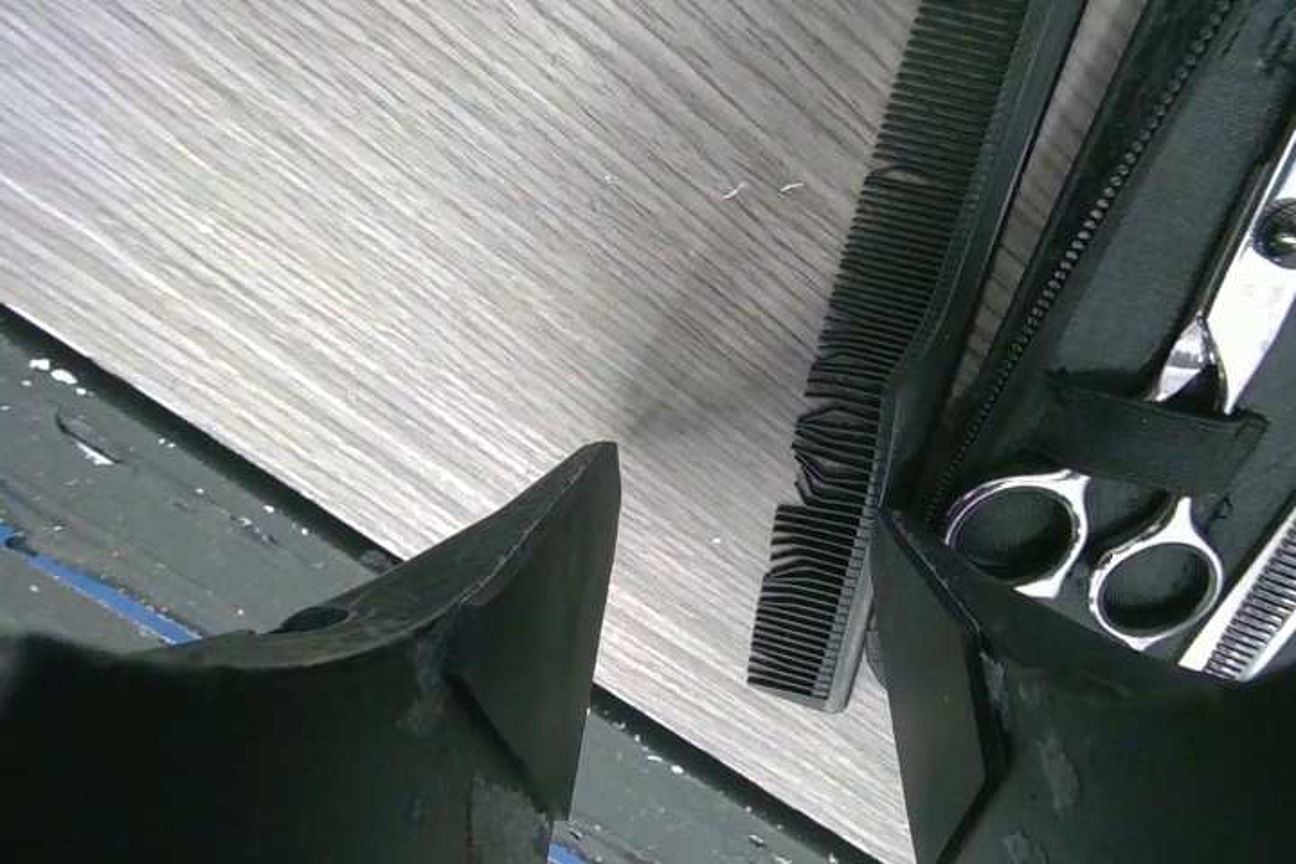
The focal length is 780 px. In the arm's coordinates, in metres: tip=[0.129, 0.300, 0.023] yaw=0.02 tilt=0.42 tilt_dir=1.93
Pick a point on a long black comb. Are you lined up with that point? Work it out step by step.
Long black comb: pixel (989, 45)
Going straight down, the gripper lands at: (746, 491)
Offset right in the image: about 0.037 m
Offset up in the image: about 0.082 m
Image right, in the arm's axes = (cos(yaw), sin(yaw)) = (cos(0.02), sin(0.02)) = (1.000, 0.020)
Image up, in the arm's axes = (-sin(yaw), cos(yaw)) = (-0.020, 1.000)
Move = offset right * image right + offset up * image up = 0.037 * (1.000, 0.020) + 0.082 * (-0.020, 1.000) = (0.035, 0.083) m
Target = tip + move = (0.129, 0.300) + (0.035, 0.083) = (0.164, 0.383) m
Distance to move = sqrt(0.035^2 + 0.083^2) = 0.090 m
Lined up (within 0.02 m)? 0.090 >= 0.02, so no
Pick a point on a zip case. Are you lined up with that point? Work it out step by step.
Zip case: pixel (1217, 463)
Going straight down, the gripper lands at: (746, 491)
Offset right in the image: about 0.081 m
Offset up in the image: about 0.020 m
Image right, in the arm's axes = (cos(yaw), sin(yaw)) = (cos(0.02), sin(0.02)) = (1.000, 0.020)
Image up, in the arm's axes = (-sin(yaw), cos(yaw)) = (-0.020, 1.000)
Move = offset right * image right + offset up * image up = 0.081 * (1.000, 0.020) + 0.020 * (-0.020, 1.000) = (0.081, 0.022) m
Target = tip + move = (0.129, 0.300) + (0.081, 0.022) = (0.210, 0.322) m
Distance to move = sqrt(0.081^2 + 0.022^2) = 0.084 m
Lined up (within 0.02 m)? 0.084 >= 0.02, so no
